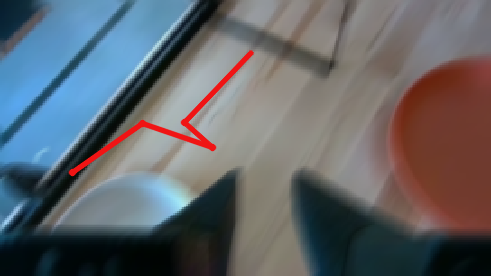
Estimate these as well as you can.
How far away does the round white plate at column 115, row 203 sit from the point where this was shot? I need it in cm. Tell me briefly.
Maybe 30.7 cm.
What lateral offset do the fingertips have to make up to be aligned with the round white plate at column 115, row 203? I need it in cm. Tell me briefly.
Just about 17.4 cm to the left.
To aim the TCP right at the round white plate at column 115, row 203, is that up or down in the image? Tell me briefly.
Shift down, then it points at the round white plate at column 115, row 203.
